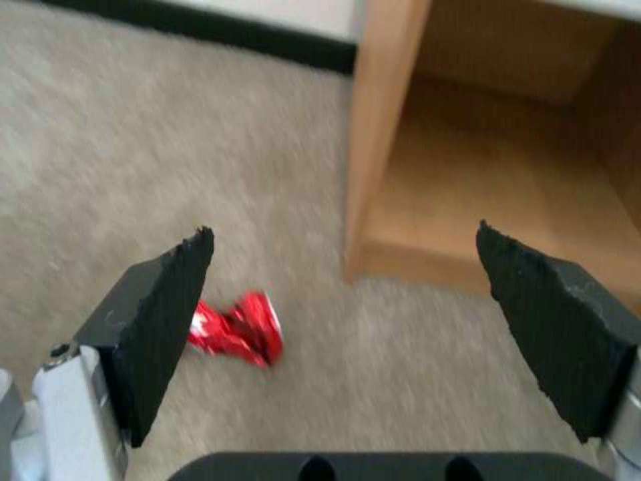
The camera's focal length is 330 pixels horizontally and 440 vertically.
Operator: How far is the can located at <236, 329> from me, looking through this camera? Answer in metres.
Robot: 0.337m
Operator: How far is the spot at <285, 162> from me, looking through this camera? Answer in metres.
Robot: 0.515m
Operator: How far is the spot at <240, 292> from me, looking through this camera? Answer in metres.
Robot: 0.396m
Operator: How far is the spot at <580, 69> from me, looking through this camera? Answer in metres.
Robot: 0.519m
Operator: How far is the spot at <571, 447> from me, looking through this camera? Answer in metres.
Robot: 0.361m
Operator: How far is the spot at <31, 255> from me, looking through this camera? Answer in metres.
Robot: 0.381m
